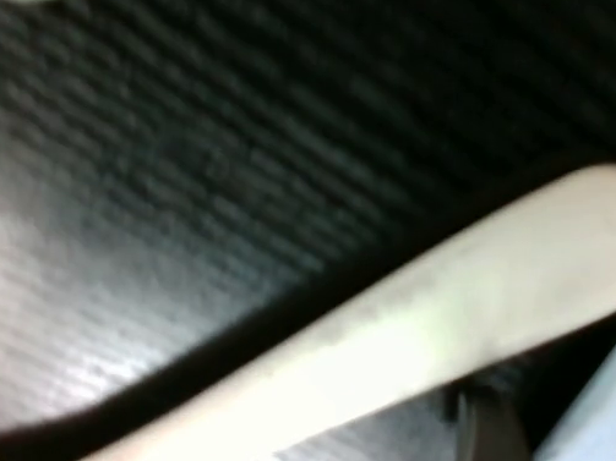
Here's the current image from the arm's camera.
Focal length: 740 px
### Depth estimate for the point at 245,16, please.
around 0.103 metres

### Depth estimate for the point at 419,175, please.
around 0.112 metres

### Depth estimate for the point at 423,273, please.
around 0.112 metres

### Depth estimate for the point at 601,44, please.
around 0.105 metres

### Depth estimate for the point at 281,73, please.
around 0.106 metres

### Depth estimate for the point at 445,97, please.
around 0.107 metres

